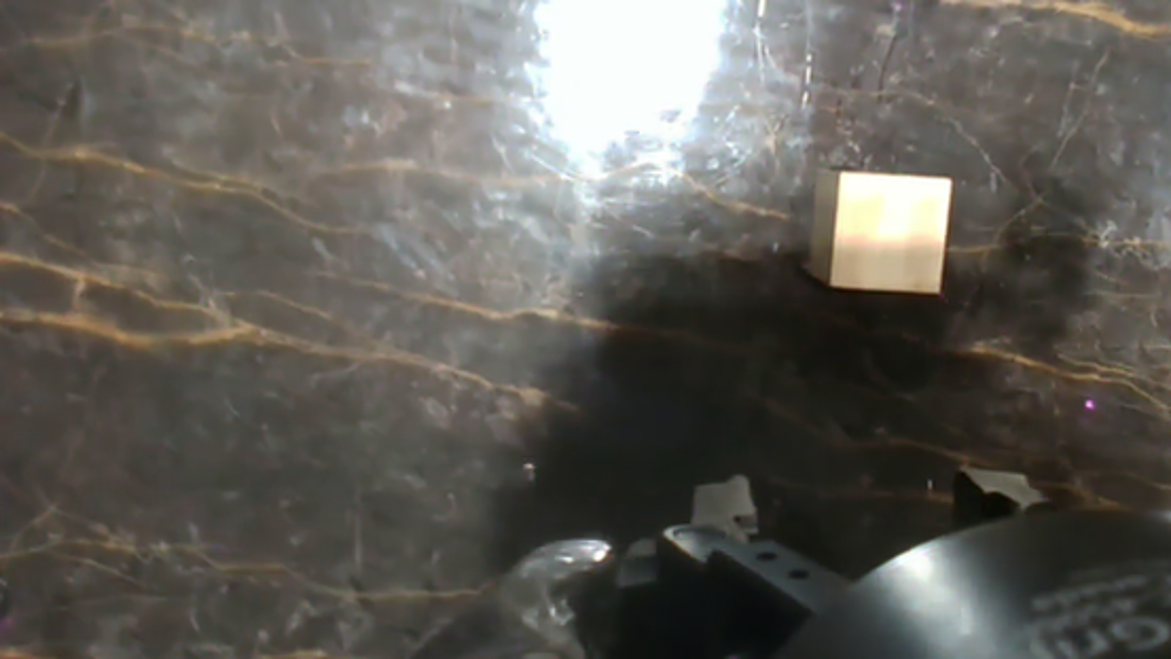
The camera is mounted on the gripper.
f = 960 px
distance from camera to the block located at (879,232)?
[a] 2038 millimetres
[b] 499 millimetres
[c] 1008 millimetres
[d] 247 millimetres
[d]
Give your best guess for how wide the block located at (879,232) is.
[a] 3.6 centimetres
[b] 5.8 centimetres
[a]
